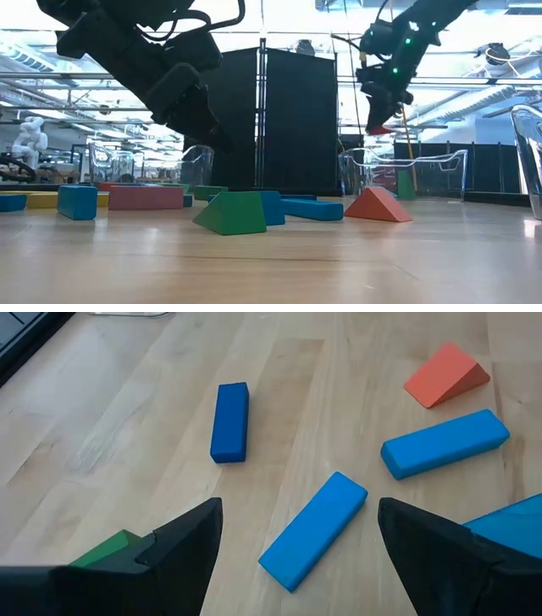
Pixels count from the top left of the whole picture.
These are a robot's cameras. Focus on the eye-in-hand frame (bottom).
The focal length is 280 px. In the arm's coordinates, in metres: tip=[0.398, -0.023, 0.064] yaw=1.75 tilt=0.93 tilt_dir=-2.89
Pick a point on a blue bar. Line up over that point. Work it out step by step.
Blue bar: pixel (313, 533)
Going straight down, the gripper lands at: (301, 553)
Error right in the picture ≈ 0.008 m
Error up in the picture ≈ 0.011 m
Picture right, in the arm's axes = (cos(yaw), sin(yaw)) = (cos(1.75), sin(1.75)) = (-0.178, 0.984)
Picture up, in the arm's axes = (-sin(yaw), cos(yaw)) = (-0.984, -0.178)
Move = error right · picture right + error up · picture up = 0.008 · (-0.178, 0.984) + 0.011 · (-0.984, -0.178) = (-0.012, 0.006) m
Target = tip + move = (0.398, -0.023) + (-0.012, 0.006) = (0.386, -0.017) m
Length of the move = √((-0.012)² + 0.006²) = 0.013 m
Lined up before moving (within 0.02 m)? 0.013 < 0.02, so yes
